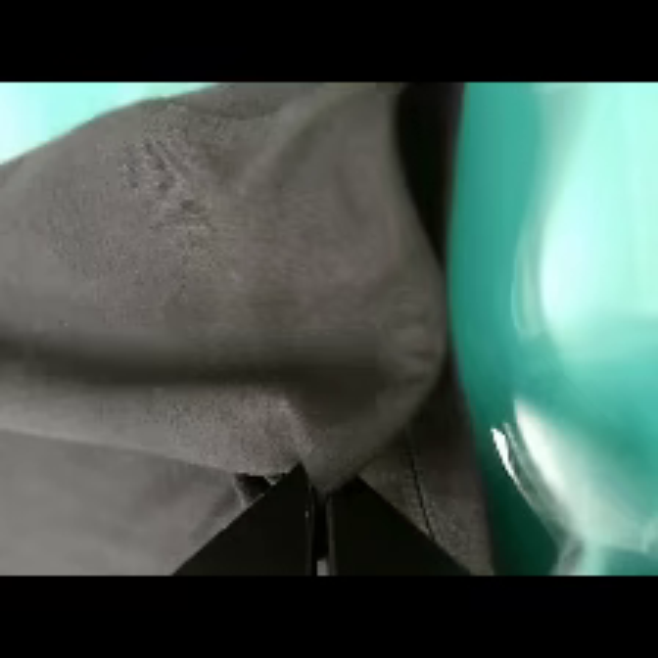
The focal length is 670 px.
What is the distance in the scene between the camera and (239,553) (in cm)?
11.3

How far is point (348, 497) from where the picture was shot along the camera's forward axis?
0.137 metres

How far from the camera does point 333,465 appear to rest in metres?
0.157

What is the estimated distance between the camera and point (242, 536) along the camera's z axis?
0.120m

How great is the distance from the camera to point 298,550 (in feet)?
0.400

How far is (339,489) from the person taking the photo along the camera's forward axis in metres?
0.143
